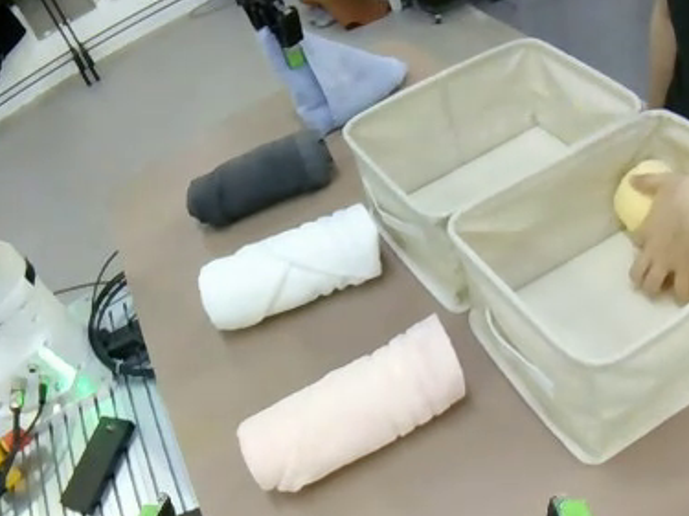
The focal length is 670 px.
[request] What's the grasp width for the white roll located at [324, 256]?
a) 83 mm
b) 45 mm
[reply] a
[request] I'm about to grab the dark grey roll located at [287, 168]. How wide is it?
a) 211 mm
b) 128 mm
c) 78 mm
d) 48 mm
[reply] c
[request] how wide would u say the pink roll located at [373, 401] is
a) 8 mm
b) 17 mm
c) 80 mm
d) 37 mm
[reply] c
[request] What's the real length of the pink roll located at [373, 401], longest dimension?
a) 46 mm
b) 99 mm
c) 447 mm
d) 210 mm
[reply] d
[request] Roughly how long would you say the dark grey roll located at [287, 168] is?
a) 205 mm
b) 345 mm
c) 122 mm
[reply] a
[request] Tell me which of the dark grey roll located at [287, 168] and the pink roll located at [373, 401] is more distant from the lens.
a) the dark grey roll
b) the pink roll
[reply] a
